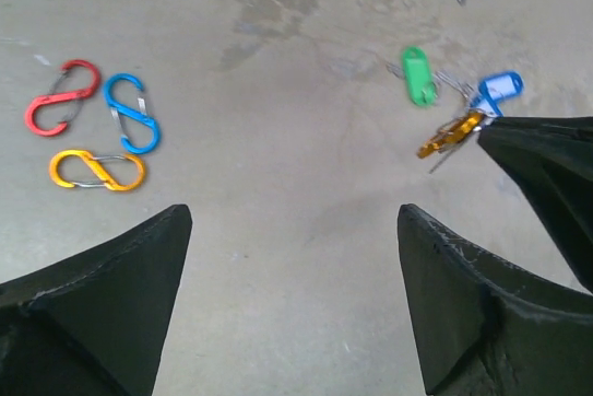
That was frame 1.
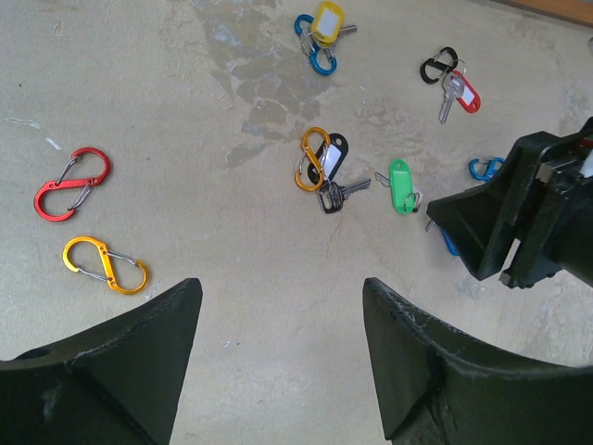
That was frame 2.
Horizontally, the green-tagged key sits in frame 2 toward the right.
